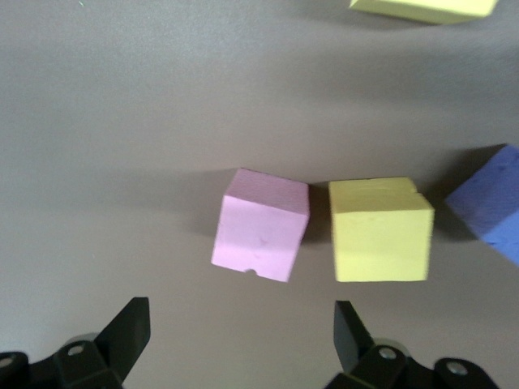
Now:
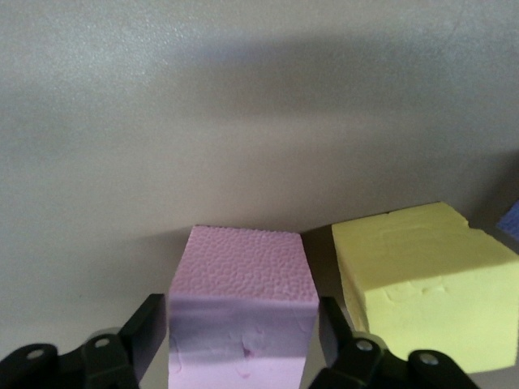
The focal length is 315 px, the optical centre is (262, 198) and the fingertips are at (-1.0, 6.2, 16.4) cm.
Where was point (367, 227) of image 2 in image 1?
[352, 185]
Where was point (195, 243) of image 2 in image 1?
[240, 177]
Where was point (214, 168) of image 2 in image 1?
[258, 132]
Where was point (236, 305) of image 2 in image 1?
[260, 210]
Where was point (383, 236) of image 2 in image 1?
[360, 190]
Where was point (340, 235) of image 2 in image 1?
[333, 187]
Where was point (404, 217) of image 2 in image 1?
[377, 182]
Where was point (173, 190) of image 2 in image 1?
[231, 142]
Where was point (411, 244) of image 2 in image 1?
[374, 196]
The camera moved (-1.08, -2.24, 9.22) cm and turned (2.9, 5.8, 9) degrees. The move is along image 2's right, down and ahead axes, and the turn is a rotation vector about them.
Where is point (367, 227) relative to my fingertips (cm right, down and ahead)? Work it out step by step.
In image 1: (352, 185)
Lens distortion: small
With the camera's turn undone = (352, 185) rotated by (-2.9, -5.8, -9) degrees = (317, 190)
Parallax in x = 317 - 367 = -50 px
Pixels from centre = 317 - 262 = 55 px
Depth = (focal length * move right - pixels from centre * move ahead) / parallax = (315 * (-1.08) - 55 * 9.22) / (-50) = (-340.2 - 507.1) / (-50) = -847.3 / (-50) = 16.9 cm
Right of the camera = (x - centre x) * depth / focal length = (367 - 262) * 16.9 / 315 = 5.6 cm
Down from the camera = (y - centre y) * depth / focal length = (227 - 198) * 16.9 / 315 = 1.6 cm
Offset = (right, down, depth) - fingertips = (5.6, 1.6, 16.9) - (-1.0, 6.2, 16.4) = (6.6, -4.6, 0.5) cm
Between the fingers? no
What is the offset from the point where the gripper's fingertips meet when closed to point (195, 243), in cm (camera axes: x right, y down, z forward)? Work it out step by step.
In image 1: (240, 177)
Lens distortion: small
With the camera's turn undone = (240, 177) rotated by (-2.9, -5.8, -9) degrees = (206, 199)
Parallax in y = 199 - 243 = -44 px
Pixels from centre = 199 - 198 = 1 px
Depth = (focal length * move down - pixels from centre * move ahead) / parallax = (315 * (-2.24) - 1 * 9.22) / (-44) = (-705.6 - 9.22) / (-44) = -714.82 / (-44) = 16.2 cm
Right of the camera = (x - centre x) * depth / focal length = (195 - 262) * 16.2 / 315 = -3.4 cm
Down from the camera = (y - centre y) * depth / focal length = (243 - 198) * 16.2 / 315 = 2.3 cm
Offset = (right, down, depth) - fingertips = (-3.4, 2.3, 16.2) - (-1.0, 6.2, 16.4) = (-2.4, -3.9, -0.2) cm
Between the fingers? no
